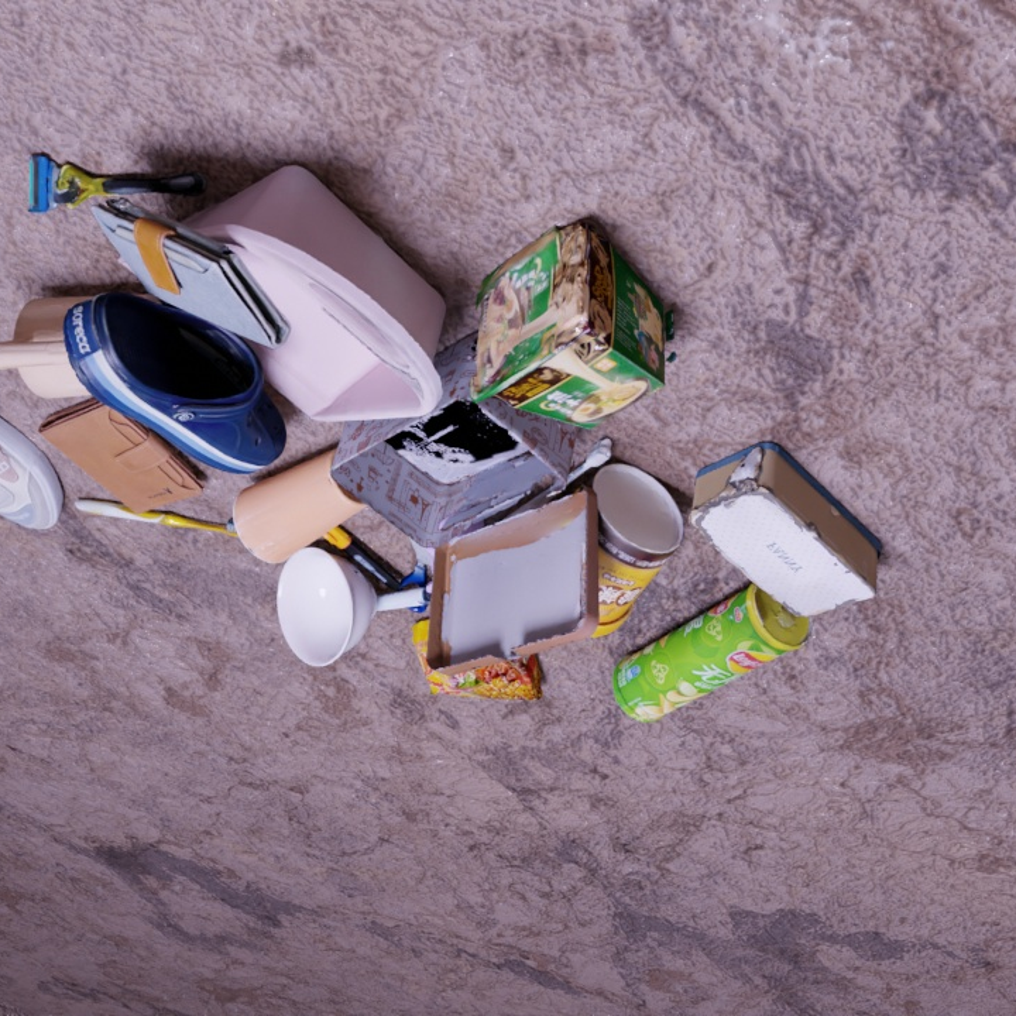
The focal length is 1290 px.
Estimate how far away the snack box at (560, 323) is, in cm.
93.8
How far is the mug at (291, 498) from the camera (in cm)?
118.6
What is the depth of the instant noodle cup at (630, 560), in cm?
111.1
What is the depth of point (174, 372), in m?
0.969
